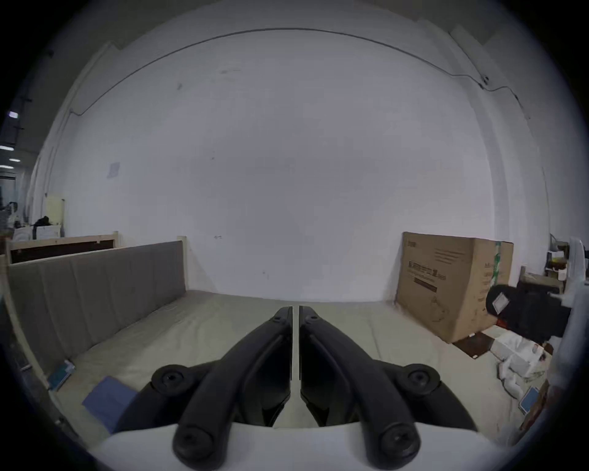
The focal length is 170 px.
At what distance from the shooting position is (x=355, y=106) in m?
1.020

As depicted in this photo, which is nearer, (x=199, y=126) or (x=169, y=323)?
(x=169, y=323)

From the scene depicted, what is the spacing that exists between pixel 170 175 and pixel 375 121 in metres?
1.590

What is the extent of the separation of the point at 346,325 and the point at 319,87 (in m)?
1.615

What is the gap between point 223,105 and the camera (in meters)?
1.027

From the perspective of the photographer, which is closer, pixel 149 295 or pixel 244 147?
pixel 149 295

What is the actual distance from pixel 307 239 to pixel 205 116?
1.223 m

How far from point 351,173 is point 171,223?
131.9cm

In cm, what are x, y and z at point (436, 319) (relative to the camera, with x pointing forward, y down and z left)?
(63.0, 42.7, -72.3)

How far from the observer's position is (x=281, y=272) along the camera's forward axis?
1.087m

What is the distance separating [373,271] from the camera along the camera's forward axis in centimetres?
108.5

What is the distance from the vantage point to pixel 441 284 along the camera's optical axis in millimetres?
657

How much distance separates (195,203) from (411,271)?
1504 mm

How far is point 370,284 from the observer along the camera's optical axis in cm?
108.9

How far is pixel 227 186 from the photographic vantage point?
1.062 m

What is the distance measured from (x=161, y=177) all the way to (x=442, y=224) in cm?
222.7

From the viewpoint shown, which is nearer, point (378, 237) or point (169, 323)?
point (169, 323)

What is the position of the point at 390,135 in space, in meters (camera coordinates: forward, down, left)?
(1.027, -0.750, -0.711)

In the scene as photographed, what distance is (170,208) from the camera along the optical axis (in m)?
1.072

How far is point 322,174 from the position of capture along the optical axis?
3.462ft

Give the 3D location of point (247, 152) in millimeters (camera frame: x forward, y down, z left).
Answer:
(1049, -556, 313)
